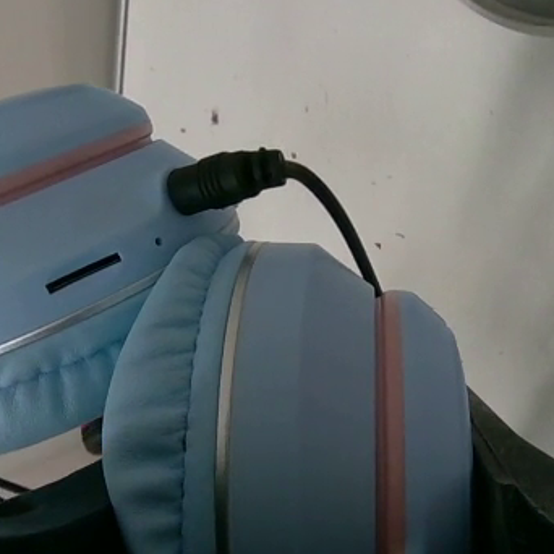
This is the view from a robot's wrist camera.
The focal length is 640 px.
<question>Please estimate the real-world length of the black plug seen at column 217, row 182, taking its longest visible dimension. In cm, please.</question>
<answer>It's 2.2 cm long.</answer>
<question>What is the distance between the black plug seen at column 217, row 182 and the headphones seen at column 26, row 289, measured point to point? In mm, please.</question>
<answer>Just about 36 mm.</answer>
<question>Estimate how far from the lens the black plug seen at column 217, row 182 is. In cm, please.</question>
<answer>It's 11.2 cm away.</answer>
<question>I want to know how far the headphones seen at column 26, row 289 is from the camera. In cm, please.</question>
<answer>I'd estimate 10.3 cm.</answer>
